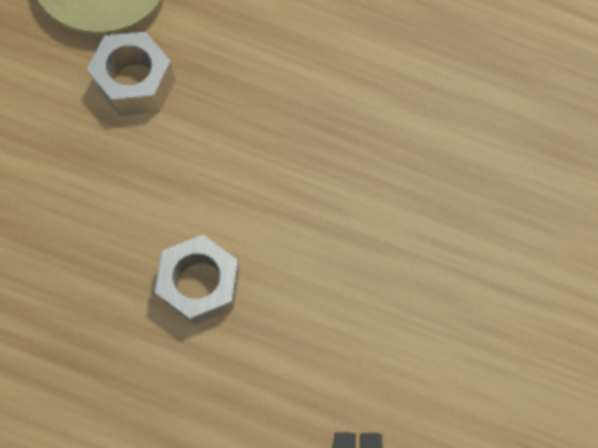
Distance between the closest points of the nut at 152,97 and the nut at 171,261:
56 mm
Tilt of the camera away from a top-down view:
19°
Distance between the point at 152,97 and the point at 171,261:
63 mm
